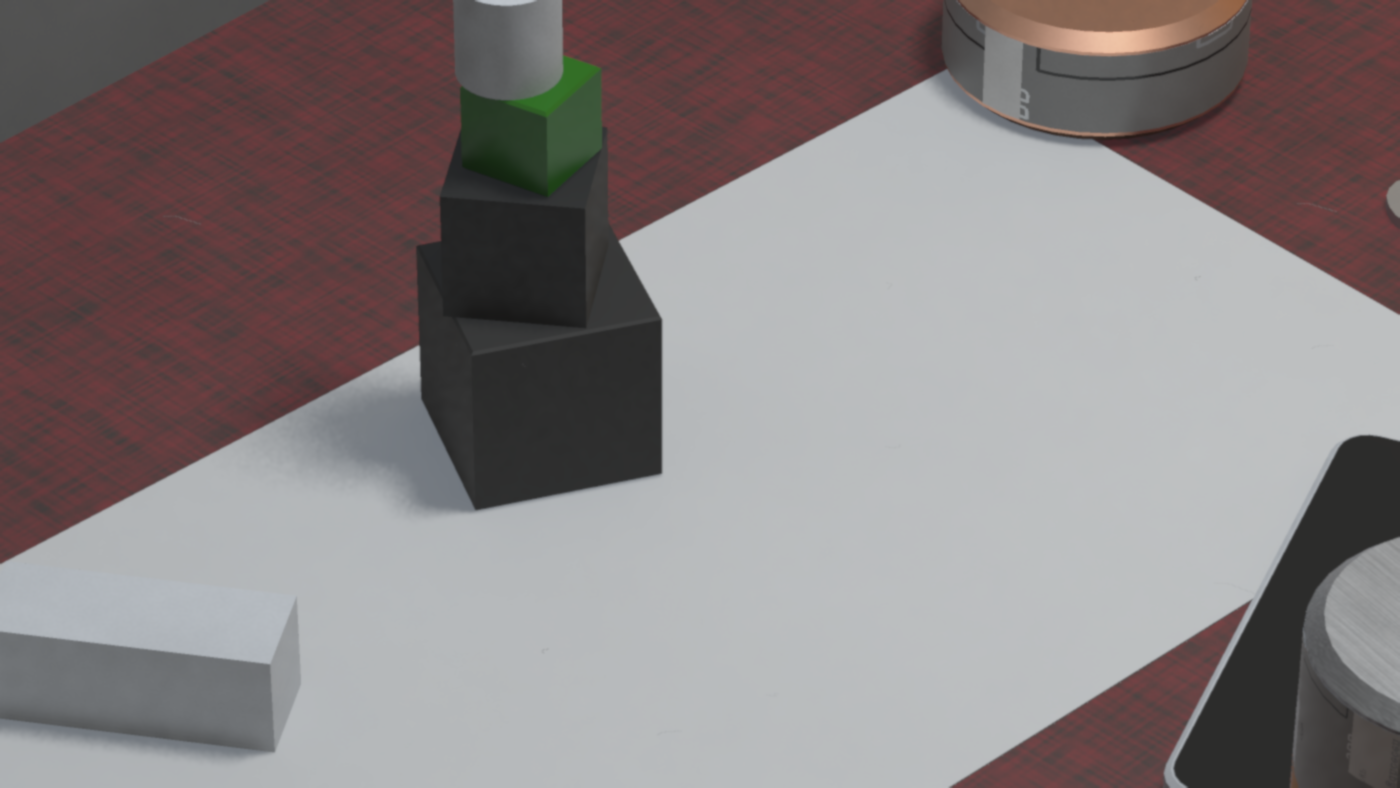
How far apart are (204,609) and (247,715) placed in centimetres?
2.7

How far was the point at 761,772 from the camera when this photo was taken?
1332 millimetres

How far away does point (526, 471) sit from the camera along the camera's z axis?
1410 millimetres

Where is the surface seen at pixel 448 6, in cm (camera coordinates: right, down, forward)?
(-7.1, -11.0, 160.1)

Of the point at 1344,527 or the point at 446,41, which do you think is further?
the point at 446,41

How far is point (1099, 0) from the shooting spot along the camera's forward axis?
5.047 feet

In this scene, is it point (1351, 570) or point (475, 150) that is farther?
point (475, 150)

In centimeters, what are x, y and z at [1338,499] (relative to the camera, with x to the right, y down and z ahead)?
(15.8, 2.6, 140.4)

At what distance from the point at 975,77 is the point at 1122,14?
0.046 m

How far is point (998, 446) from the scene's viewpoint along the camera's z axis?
143.5 centimetres

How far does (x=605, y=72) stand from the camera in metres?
1.574

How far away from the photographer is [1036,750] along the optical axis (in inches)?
52.74

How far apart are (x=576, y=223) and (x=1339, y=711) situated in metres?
0.268

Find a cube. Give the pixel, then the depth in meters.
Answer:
(535, 131), 1.363 meters

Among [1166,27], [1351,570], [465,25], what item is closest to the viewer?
[1351,570]

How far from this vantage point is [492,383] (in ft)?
4.561

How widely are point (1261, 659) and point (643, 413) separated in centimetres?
17.0

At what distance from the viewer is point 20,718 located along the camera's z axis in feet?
4.415
